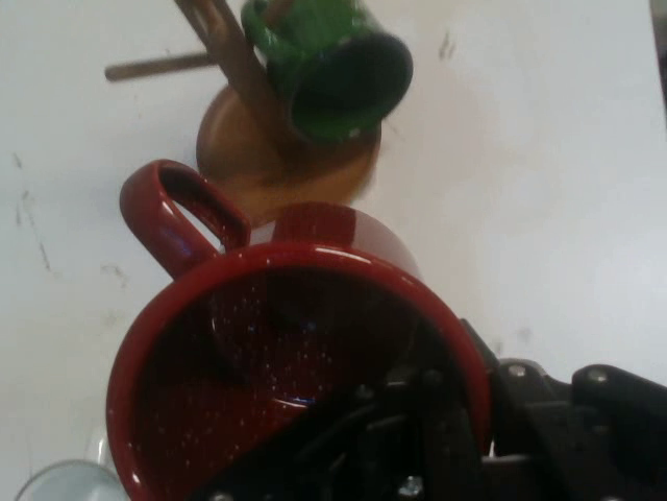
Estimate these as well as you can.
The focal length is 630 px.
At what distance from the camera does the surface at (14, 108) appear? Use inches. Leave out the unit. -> 22.8
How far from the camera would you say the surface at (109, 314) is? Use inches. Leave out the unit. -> 19.7
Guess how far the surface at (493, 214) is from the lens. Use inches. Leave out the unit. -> 18.3
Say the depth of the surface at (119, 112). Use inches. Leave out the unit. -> 21.9
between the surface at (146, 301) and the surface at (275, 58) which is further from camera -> surface at (146, 301)
